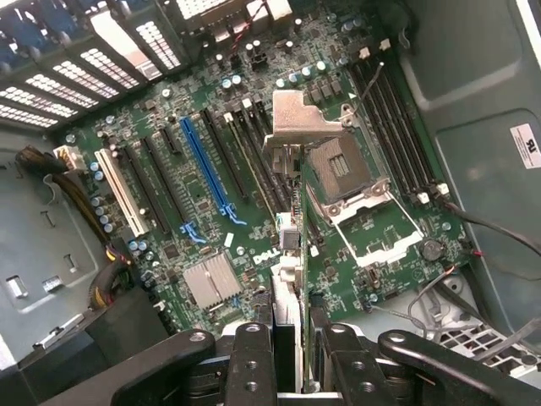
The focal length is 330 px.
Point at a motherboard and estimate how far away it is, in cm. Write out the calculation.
Position in the image: (183, 183)
Edges: (118, 238), (424, 128)
Apparent size = sqrt((424 - 118)^2 + (238 - 128)^2) = 325 px
Real size ≈ 31.3 cm
Depth = focal length * real size / apparent size = 330 * 31.3 / 325 = 31.8 cm
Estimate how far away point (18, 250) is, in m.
0.217
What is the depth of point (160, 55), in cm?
26.4
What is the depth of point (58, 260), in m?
0.250
